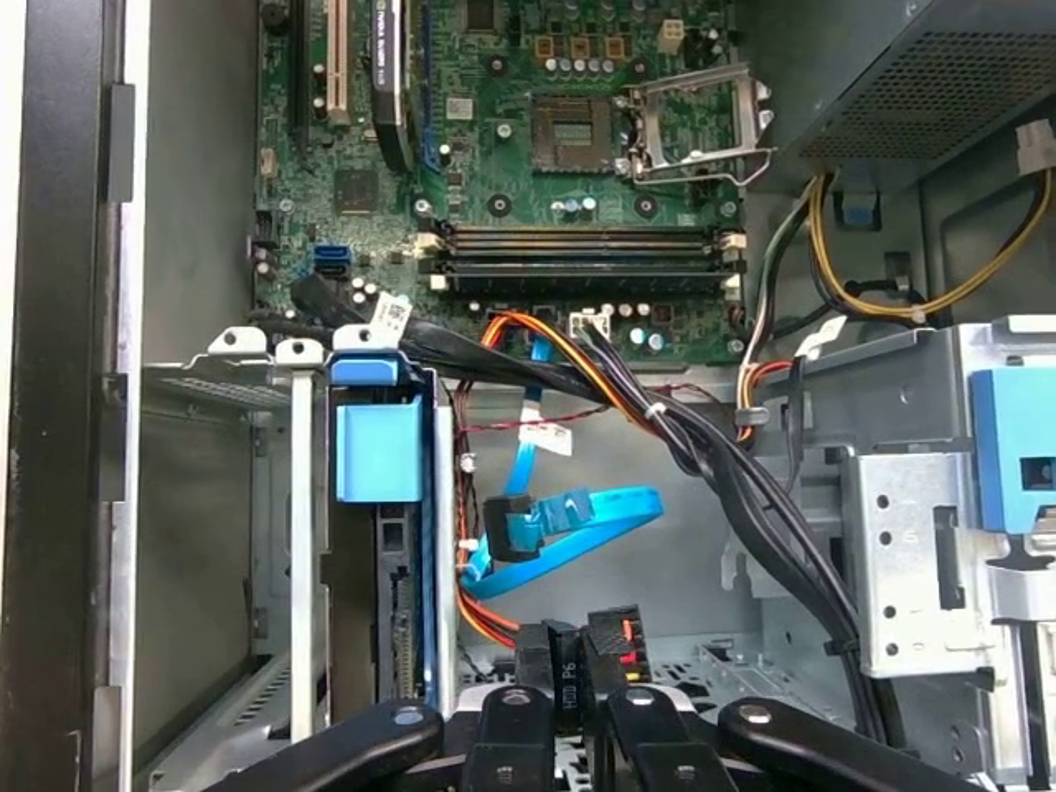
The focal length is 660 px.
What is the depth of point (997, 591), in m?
0.181
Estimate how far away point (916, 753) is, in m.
0.200
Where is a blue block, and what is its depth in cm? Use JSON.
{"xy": [1013, 400], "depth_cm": 17.7}
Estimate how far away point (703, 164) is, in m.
0.328
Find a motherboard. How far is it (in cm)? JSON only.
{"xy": [452, 165], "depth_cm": 32.9}
